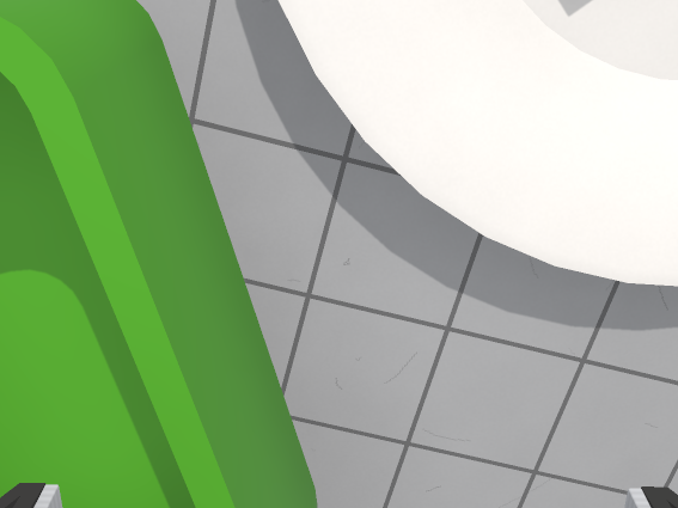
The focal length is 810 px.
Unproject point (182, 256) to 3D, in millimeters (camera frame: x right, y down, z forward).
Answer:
(-28, 0, 146)

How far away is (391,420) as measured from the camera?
202 millimetres

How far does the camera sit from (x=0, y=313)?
18.9cm

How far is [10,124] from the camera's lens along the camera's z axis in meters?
0.17

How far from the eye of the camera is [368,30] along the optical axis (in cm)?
15.1

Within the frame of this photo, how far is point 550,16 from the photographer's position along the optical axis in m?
0.16

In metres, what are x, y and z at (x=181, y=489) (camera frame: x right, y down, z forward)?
(-0.041, 0.061, 0.208)

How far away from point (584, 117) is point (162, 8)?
0.290 ft

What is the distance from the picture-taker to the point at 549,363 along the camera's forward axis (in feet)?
0.64

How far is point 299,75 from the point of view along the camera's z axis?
0.557 feet

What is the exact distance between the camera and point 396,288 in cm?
18.8

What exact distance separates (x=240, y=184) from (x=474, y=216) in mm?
52
